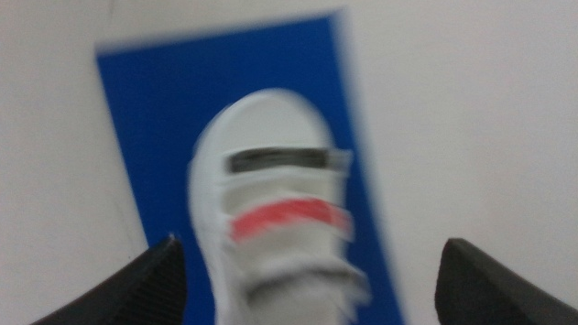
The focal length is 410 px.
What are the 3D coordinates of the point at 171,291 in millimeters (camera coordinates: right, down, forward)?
(-31, 34, 108)

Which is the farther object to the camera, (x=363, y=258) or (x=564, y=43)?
(x=564, y=43)

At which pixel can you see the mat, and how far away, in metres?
(152,118), 0.161 metres

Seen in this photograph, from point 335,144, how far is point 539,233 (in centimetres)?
13.8

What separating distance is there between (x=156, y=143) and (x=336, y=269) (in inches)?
3.32

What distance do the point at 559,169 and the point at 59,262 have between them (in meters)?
0.258

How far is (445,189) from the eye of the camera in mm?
214

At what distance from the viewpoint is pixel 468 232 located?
22.0cm

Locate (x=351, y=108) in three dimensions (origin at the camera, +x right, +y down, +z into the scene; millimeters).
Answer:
(29, -25, 194)

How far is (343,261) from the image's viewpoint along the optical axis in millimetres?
195

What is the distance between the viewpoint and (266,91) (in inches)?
6.97

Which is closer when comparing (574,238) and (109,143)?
(109,143)

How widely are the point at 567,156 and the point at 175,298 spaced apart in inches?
9.33

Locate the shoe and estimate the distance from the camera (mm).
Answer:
(271,154), 163 mm

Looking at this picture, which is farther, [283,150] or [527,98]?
[527,98]

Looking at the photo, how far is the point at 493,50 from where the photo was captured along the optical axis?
0.227 m

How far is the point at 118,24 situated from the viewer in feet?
0.515

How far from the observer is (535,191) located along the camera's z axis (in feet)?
0.773

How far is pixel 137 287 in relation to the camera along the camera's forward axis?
8.7 cm
